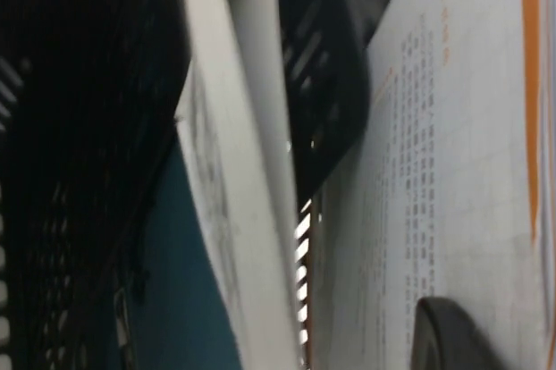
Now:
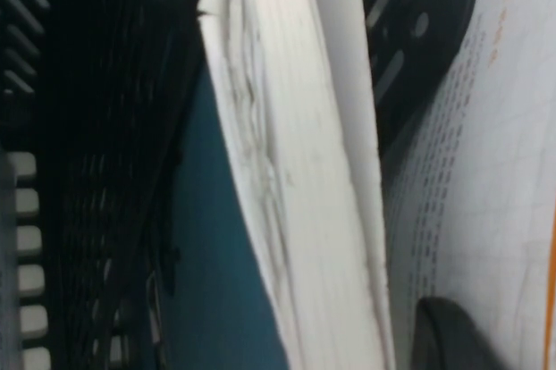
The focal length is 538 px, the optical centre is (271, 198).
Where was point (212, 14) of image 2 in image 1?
[184, 119]
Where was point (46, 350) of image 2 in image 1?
[8, 357]
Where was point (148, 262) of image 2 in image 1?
[115, 280]
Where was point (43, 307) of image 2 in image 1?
[6, 319]
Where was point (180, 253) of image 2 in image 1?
[146, 274]
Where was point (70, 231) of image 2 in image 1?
[34, 251]
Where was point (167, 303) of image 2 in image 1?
[132, 313]
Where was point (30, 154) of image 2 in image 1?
out of view
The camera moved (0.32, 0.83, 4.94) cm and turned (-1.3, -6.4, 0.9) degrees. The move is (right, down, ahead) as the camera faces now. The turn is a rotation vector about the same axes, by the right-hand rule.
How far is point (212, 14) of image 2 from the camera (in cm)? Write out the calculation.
Match in image 1: (184, 119)
Lens distortion: small
With the camera's turn undone = (184, 119) rotated by (1.3, 6.4, -0.9) degrees = (243, 108)
Shift in y = 108 - 14 = 94 px
Pixels from centre = 108 - 198 = -90 px
Depth = (focal length * move down - pixels from centre * move ahead) / shift = (538 * 0.83 - (-90) * 4.94) / 94 = (446.54 - (-444.6)) / 94 = 891.14 / 94 = 9.5 cm
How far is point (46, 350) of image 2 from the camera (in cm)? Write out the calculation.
Match in image 1: (8, 357)
Lens distortion: small
With the camera's turn undone = (8, 357) rotated by (1.3, 6.4, -0.9) degrees = (83, 340)
Shift in x = 83 - 46 = 37 px
Pixels from centre = 83 - 271 = -188 px
Depth = (focal length * move right - pixels from centre * move ahead) / shift = (538 * 0.32 - (-188) * 4.94) / 37 = (172.16 - (-928.72)) / 37 = 1100.88 / 37 = 29.8 cm
